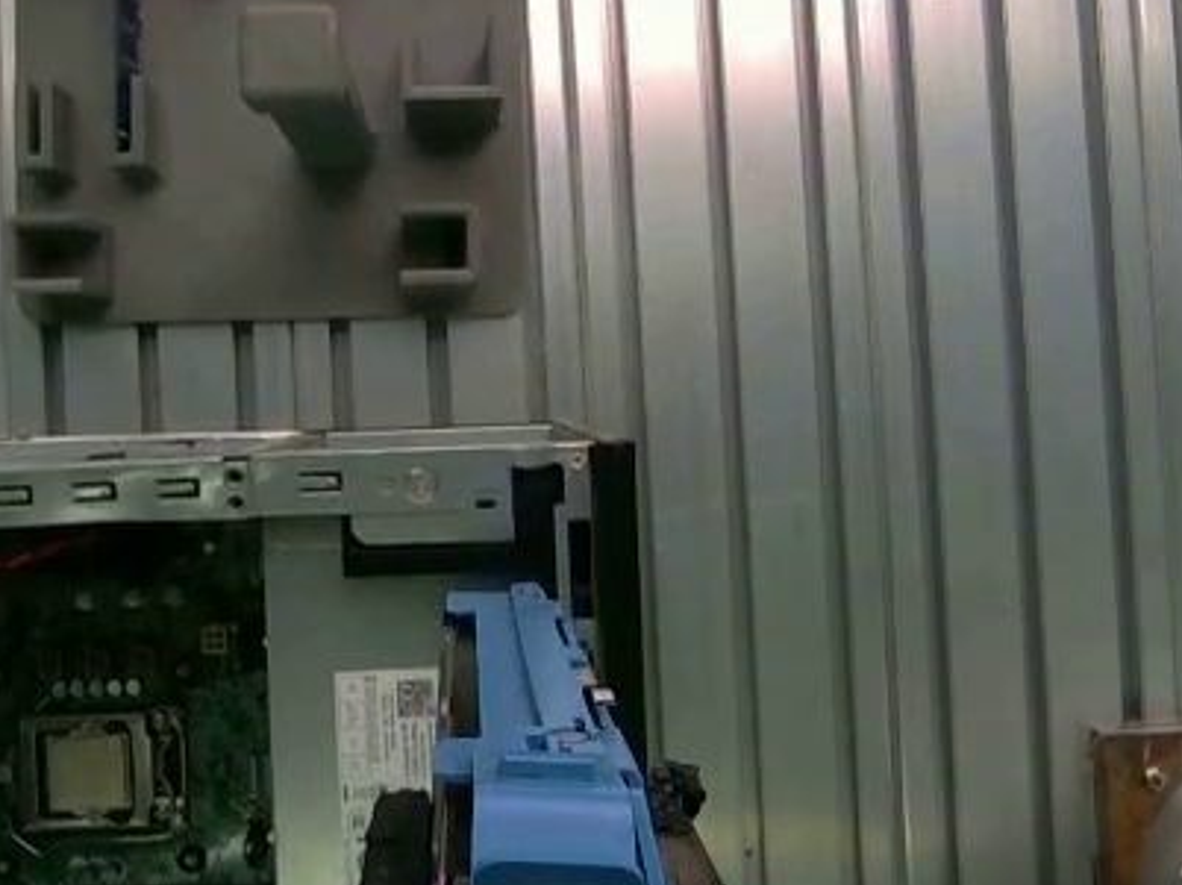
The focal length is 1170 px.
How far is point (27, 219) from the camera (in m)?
0.432
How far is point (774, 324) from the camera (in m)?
0.475
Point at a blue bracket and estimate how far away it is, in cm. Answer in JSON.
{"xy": [566, 851], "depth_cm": 11.3}
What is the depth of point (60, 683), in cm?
44.8
